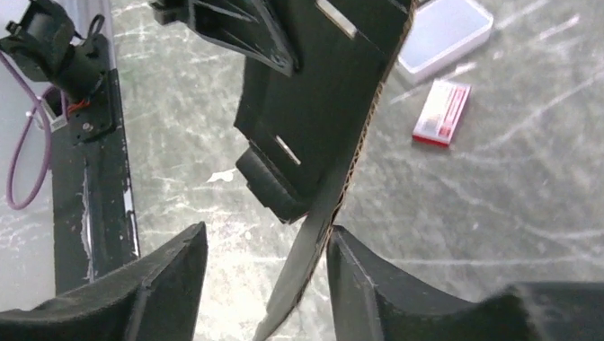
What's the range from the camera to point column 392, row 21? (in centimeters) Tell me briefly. Along the camera's viewing axis, point column 392, row 21 is 17.6 centimeters out.
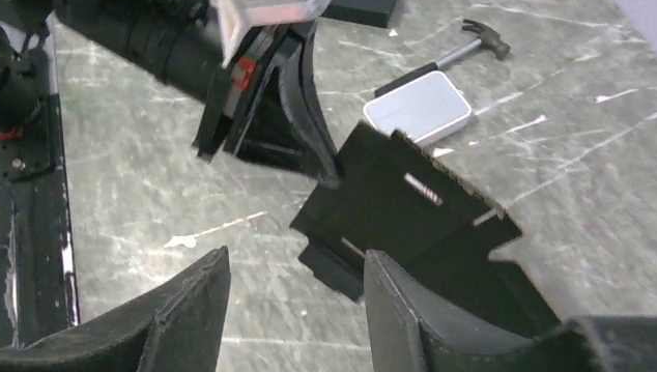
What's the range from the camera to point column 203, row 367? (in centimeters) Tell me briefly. Along the camera's viewing axis, point column 203, row 367 is 11.1 centimeters out.
